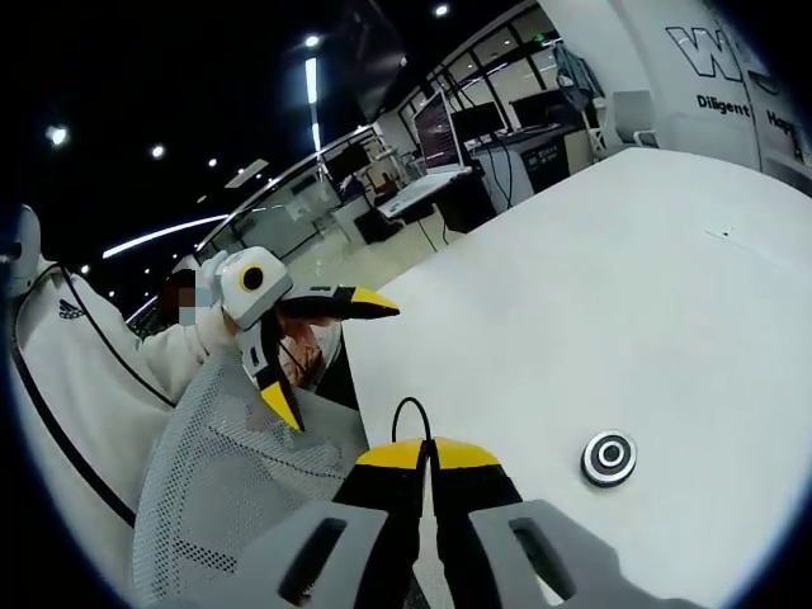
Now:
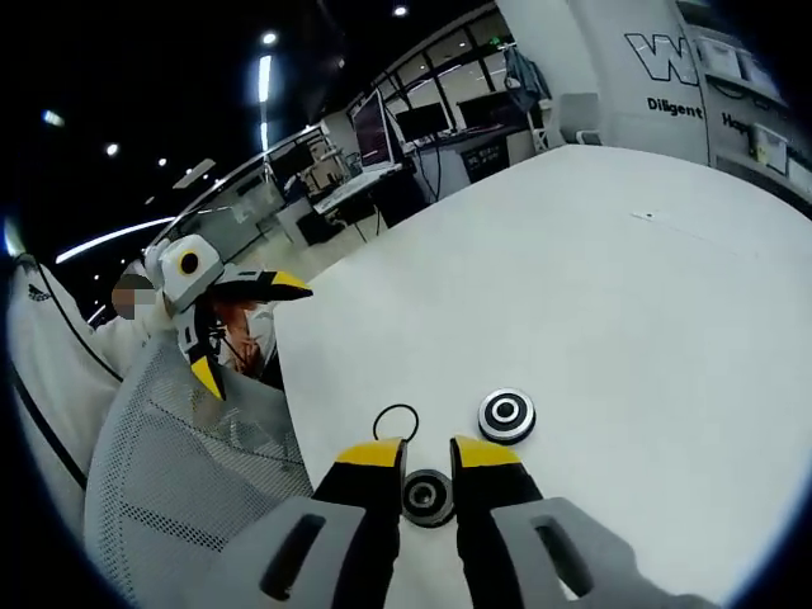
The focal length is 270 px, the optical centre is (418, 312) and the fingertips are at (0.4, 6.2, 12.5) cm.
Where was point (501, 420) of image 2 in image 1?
[607, 464]
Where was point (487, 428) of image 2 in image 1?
[592, 471]
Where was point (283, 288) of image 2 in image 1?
[364, 306]
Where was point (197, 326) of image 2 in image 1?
[264, 346]
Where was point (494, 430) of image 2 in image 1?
[598, 474]
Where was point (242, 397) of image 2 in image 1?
[315, 420]
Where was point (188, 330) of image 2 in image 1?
[254, 351]
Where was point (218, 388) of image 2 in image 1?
[294, 417]
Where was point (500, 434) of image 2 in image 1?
[603, 478]
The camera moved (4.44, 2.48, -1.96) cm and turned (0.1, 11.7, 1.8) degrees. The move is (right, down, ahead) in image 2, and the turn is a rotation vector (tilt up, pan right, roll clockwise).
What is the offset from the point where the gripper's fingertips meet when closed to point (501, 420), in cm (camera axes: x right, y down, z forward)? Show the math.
In image 1: (607, 464)
Lens distortion: too large to triangulate
Estimated depth ~ 17.2 cm
Right of the camera ~ 5.9 cm
Down from the camera ~ 7.6 cm
From the fingertips = (right, down, depth) - fingertips = (5.9, 7.6, 17.2) - (0.4, 6.2, 12.5) = (5.5, 1.4, 4.7) cm
Would closing now pinch that exact spot? no
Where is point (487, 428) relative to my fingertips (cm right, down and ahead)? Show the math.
In image 1: (592, 471)
Lens distortion: too large to triangulate
Estimated depth ~ 17.4 cm
Right of the camera ~ 4.9 cm
Down from the camera ~ 8.2 cm
From the fingertips = (right, down, depth) - fingertips = (4.9, 8.2, 17.4) - (0.4, 6.2, 12.5) = (4.5, 2.0, 4.9) cm
Would closing now pinch that exact spot? no
